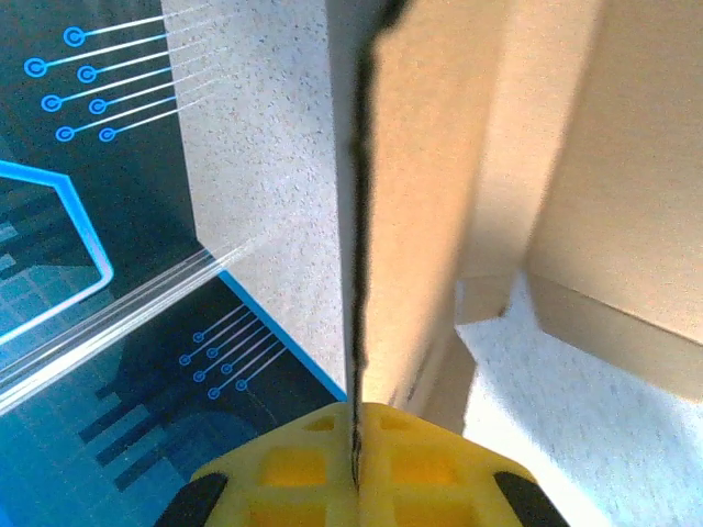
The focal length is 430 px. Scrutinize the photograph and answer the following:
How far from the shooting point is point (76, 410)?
61.9 cm

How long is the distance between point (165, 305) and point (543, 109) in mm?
677

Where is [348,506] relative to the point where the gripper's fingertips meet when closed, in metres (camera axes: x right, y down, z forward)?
(-0.002, -0.003, -0.036)

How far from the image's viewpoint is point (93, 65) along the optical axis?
408 mm

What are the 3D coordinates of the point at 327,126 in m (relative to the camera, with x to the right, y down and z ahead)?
(-0.020, -0.112, 0.340)

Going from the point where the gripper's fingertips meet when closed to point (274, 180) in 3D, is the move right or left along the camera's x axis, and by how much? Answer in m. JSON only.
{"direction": "left", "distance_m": 0.083}

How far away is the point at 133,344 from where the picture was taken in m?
0.687

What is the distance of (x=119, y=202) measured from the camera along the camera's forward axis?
548 mm

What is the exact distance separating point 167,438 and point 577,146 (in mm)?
642

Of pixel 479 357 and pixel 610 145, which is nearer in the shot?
pixel 610 145

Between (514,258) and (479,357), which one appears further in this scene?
(479,357)

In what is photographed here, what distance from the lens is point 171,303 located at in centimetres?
73.5

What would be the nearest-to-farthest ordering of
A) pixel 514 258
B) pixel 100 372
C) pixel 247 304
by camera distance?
pixel 514 258 < pixel 100 372 < pixel 247 304

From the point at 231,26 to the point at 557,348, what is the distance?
14.19 inches

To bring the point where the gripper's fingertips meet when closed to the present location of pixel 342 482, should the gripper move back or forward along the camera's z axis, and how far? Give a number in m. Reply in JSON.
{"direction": "back", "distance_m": 0.030}

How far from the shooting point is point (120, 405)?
63.4 centimetres

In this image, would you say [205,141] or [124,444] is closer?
[205,141]

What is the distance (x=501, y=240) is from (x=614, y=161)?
0.230 ft

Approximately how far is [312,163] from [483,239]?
18.8 centimetres

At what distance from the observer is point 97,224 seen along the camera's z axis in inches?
21.49

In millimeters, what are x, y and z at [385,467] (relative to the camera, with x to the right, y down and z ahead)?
(5, 31, 66)

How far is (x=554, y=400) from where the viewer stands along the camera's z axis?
33.2 cm

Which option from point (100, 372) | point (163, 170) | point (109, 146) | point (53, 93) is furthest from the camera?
point (100, 372)

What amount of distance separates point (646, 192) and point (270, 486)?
221 millimetres

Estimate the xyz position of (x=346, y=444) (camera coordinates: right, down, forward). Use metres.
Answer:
(-0.001, 0.030, 0.073)

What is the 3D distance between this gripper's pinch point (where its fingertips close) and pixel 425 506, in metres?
0.035

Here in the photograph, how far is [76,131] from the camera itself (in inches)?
17.35
